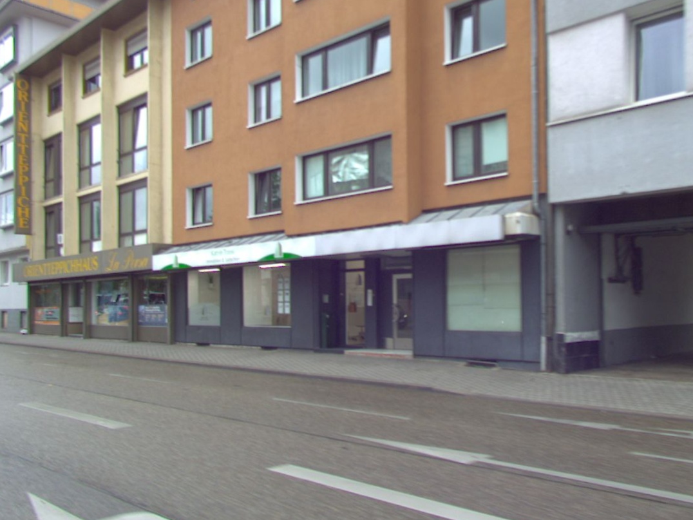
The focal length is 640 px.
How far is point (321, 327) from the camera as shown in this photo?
59.5 ft

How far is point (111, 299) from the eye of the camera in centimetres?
2787

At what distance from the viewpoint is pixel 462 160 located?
49.7 ft

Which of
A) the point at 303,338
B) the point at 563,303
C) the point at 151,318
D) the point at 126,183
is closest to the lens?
the point at 563,303

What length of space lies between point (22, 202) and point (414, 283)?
22298mm

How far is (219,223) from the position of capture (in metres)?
21.5

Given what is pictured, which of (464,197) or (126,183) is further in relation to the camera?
(126,183)

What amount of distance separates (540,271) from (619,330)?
3046mm

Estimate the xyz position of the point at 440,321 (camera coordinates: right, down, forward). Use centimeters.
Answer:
(221, 139, 1491)

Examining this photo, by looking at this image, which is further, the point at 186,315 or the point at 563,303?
the point at 186,315

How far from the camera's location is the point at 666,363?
14.7 meters

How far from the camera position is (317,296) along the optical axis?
18.2 meters

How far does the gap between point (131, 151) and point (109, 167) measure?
1.27 meters

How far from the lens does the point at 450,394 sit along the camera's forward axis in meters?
11.7

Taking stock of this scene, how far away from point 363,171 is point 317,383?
221 inches

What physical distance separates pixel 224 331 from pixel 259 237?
356 cm

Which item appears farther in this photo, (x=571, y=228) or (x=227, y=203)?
(x=227, y=203)

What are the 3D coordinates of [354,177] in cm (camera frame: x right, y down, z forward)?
(23, -208, 1686)

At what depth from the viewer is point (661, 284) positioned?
1674 centimetres

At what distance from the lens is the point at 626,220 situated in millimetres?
13567

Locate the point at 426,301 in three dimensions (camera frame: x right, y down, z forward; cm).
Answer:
(192, 98, 1535)

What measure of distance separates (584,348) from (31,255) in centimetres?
2810

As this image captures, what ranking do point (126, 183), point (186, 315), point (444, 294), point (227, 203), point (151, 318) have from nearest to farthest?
point (444, 294) < point (227, 203) < point (186, 315) < point (151, 318) < point (126, 183)
